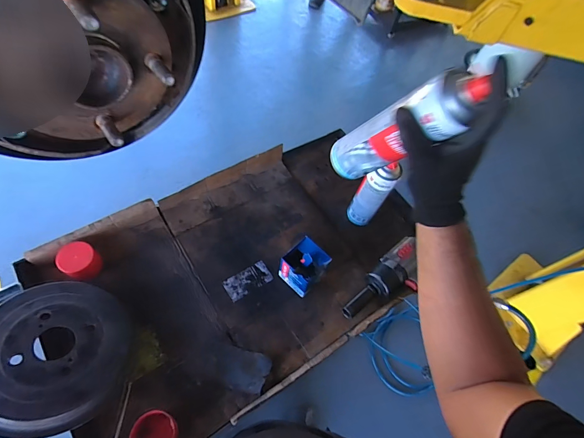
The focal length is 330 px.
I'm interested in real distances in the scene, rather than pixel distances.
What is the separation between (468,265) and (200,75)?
6.904ft

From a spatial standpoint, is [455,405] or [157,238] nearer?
[455,405]

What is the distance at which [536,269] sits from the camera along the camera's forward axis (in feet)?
5.789

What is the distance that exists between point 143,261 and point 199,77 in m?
1.723

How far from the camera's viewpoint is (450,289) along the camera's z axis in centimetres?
38.3

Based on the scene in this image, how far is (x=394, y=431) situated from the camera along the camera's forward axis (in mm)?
1403

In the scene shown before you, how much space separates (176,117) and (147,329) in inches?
64.45

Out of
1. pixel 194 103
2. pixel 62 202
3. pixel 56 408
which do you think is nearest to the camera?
pixel 56 408

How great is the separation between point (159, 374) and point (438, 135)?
0.602m

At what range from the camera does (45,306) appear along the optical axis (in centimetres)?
55.2

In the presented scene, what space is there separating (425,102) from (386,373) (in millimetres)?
1375

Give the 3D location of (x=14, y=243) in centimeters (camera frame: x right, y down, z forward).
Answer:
(-126.5, 11.2, 150.3)

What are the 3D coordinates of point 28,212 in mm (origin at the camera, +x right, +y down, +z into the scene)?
(-1249, -30, 1562)

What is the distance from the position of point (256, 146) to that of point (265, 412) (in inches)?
64.66

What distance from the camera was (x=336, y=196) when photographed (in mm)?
849

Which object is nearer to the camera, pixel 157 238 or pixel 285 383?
pixel 285 383

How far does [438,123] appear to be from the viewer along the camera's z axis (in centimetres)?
33.6

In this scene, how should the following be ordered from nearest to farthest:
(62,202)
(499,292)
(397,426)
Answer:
(397,426), (62,202), (499,292)

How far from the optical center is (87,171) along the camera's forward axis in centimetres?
167.0

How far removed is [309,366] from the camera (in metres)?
0.597

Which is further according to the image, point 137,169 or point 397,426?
point 137,169

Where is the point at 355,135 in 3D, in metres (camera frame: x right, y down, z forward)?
(0.085, -0.112, 0.442)

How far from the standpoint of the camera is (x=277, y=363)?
61.7 centimetres
